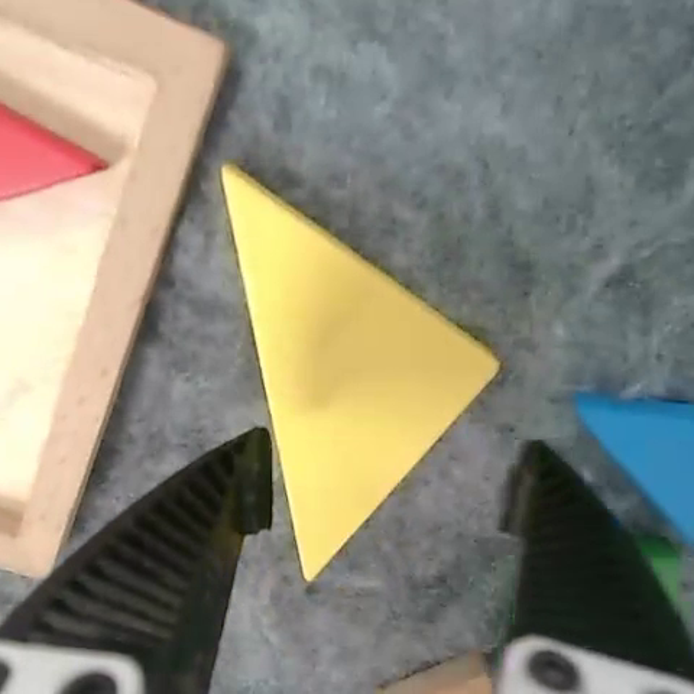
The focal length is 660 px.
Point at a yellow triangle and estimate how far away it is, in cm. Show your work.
Pixel: (369, 375)
Endpoints: (261, 373), (461, 332)
Span in the image = sqrt((461 - 261)^2 + (373 - 332)^2) = 204 px
True span: about 4.3 cm
Depth = focal length * true span / span in the image = 660 * 4.3 / 204 = 13.9 cm
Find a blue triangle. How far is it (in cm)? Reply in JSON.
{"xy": [674, 447], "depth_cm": 14.4}
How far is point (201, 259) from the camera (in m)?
0.138
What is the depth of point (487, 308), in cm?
14.0
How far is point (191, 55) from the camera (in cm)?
11.6
